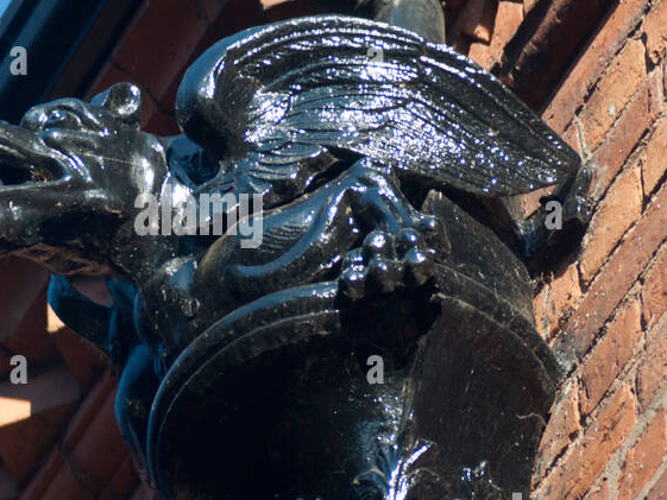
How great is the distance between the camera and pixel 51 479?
550cm

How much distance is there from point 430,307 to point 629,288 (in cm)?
40

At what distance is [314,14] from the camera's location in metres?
4.82

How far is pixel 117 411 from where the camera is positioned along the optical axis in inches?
163

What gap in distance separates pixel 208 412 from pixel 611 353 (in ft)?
2.13

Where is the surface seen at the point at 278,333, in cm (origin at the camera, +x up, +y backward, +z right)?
(-13, -375, -8)

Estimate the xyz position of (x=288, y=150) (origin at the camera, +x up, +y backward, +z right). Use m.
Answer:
(0.16, -3.97, -0.07)

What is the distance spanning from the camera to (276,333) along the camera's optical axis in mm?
3756

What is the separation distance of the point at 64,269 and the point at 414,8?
3.00 ft

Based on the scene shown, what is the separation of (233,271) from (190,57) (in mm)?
1414

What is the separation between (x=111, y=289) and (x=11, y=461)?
139cm

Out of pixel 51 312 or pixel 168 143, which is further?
pixel 51 312

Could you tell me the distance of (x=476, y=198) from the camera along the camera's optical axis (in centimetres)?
407

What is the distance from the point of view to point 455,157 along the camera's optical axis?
4.04m

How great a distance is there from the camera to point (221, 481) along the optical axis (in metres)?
3.94

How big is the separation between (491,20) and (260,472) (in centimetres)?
118

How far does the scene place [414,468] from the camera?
377 centimetres

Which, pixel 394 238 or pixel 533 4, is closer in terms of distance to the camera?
pixel 394 238

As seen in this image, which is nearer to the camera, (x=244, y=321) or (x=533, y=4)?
(x=244, y=321)

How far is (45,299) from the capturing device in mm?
5388

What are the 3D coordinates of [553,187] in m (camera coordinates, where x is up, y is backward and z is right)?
(0.11, -4.20, 0.37)
